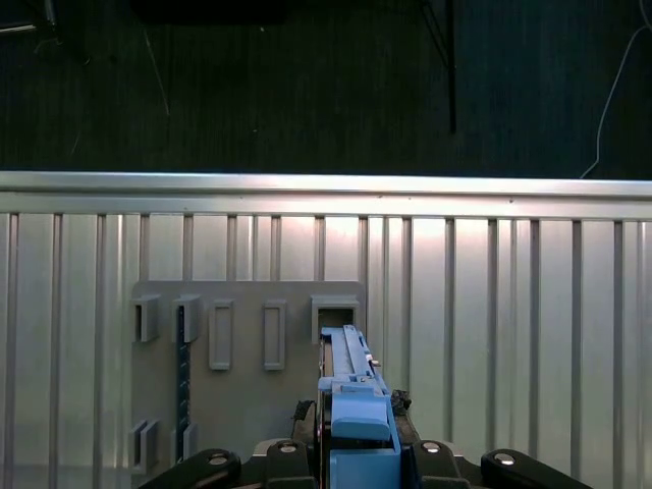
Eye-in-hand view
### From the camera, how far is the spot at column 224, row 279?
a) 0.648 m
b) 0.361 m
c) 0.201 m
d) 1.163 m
b

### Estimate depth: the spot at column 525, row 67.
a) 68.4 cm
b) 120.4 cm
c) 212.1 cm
b

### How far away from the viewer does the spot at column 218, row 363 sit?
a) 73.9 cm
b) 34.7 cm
b

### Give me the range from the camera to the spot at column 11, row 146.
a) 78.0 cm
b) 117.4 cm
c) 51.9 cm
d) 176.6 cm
b

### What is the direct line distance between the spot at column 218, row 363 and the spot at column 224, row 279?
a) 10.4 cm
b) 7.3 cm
b

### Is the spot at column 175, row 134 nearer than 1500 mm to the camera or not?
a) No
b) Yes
b

